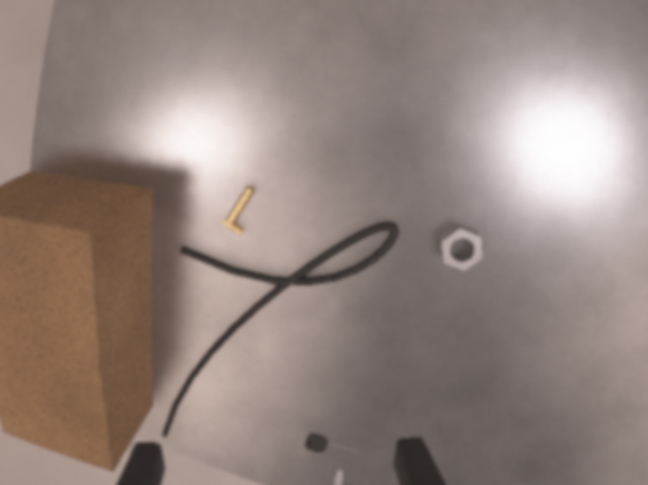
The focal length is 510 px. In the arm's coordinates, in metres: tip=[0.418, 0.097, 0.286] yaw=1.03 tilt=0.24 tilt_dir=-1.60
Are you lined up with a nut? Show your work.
Nut: at (467, 256)
Spot straight below the gripper: (341, 225)
Error right in the image ≈ 0.085 m
Error up in the image ≈ -0.012 m
Image right, in the arm's axes = (cos(yaw), sin(yaw)) = (cos(1.03), sin(1.03)) = (0.515, 0.857)
Image up, in the arm's axes = (-sin(yaw), cos(yaw)) = (-0.857, 0.515)
Move = error right * image right + error up * image up = 0.085 * (0.515, 0.857) + (-0.012) * (-0.857, 0.515) = (0.054, 0.067) m
Target = tip + move = (0.418, 0.097) + (0.054, 0.067) = (0.472, 0.164) m
Distance to move = sqrt(0.054^2 + 0.067^2) = 0.086 m
Lined up (within 0.02 m)? 0.086 >= 0.02, so no
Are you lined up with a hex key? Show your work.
Hex key: at (237, 211)
Spot straight below the gripper: (341, 225)
Error right in the image ≈ -0.071 m
Error up in the image ≈ 0.008 m
Image right, in the arm's axes = (cos(yaw), sin(yaw)) = (cos(1.03), sin(1.03)) = (0.515, 0.857)
Image up, in the arm's axes = (-sin(yaw), cos(yaw)) = (-0.857, 0.515)
Move = error right * image right + error up * image up = -0.071 * (0.515, 0.857) + 0.008 * (-0.857, 0.515) = (-0.043, -0.057) m
Target = tip + move = (0.418, 0.097) + (-0.043, -0.057) = (0.375, 0.040) m
Distance to move = sqrt((-0.043)^2 + (-0.057)^2) = 0.071 m
Lined up (within 0.02 m)? 0.071 >= 0.02, so no
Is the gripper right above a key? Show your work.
Key: at (323, 446)
Spot straight below the gripper: (341, 225)
Error right in the image ≈ -0.006 m
Error up in the image ≈ -0.200 m
Image right, in the arm's axes = (cos(yaw), sin(yaw)) = (cos(1.03), sin(1.03)) = (0.515, 0.857)
Image up, in the arm's axes = (-sin(yaw), cos(yaw)) = (-0.857, 0.515)
Move = error right * image right + error up * image up = -0.006 * (0.515, 0.857) + (-0.200) * (-0.857, 0.515) = (0.168, -0.108) m
Target = tip + move = (0.418, 0.097) + (0.168, -0.108) = (0.586, -0.011) m
Distance to move = sqrt(0.168^2 + (-0.108)^2) = 0.200 m
Lined up (within 0.02 m)? 0.200 >= 0.02, so no
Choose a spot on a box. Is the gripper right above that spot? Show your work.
Box: at (63, 309)
Spot straight below the gripper: (341, 225)
Error right in the image ≈ -0.167 m
Error up in the image ≈ -0.034 m
Image right, in the arm's axes = (cos(yaw), sin(yaw)) = (cos(1.03), sin(1.03)) = (0.515, 0.857)
Image up, in the arm's axes = (-sin(yaw), cos(yaw)) = (-0.857, 0.515)
Move = error right * image right + error up * image up = -0.167 * (0.515, 0.857) + (-0.034) * (-0.857, 0.515) = (-0.057, -0.161) m
Target = tip + move = (0.418, 0.097) + (-0.057, -0.161) = (0.361, -0.064) m
Distance to move = sqrt((-0.057)^2 + (-0.161)^2) = 0.171 m
Lined up (within 0.02 m)? 0.171 >= 0.02, so no
